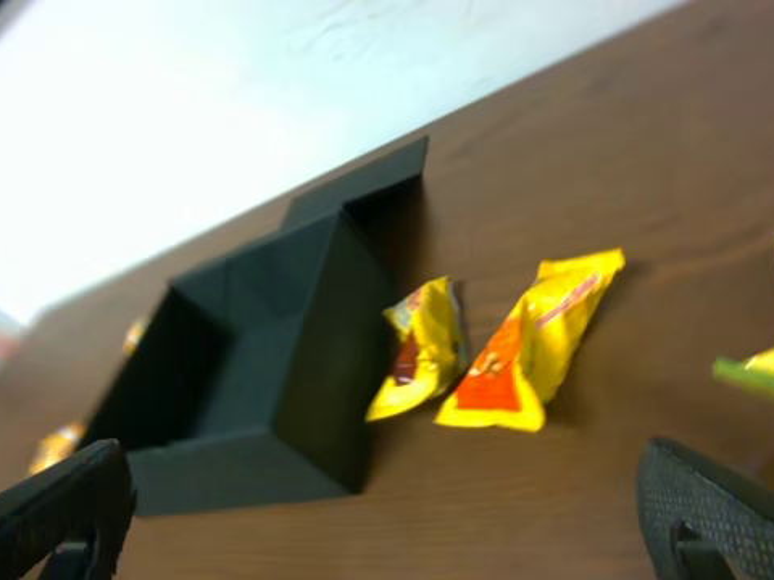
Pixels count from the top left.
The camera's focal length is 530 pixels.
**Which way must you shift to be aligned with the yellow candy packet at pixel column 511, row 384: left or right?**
right

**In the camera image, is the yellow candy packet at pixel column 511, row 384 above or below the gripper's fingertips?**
above

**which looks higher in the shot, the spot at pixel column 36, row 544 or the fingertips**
the fingertips

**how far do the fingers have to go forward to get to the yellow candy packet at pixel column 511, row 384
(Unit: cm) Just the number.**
13.7

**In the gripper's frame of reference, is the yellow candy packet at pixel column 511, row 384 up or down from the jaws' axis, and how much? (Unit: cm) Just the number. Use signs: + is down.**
7.5

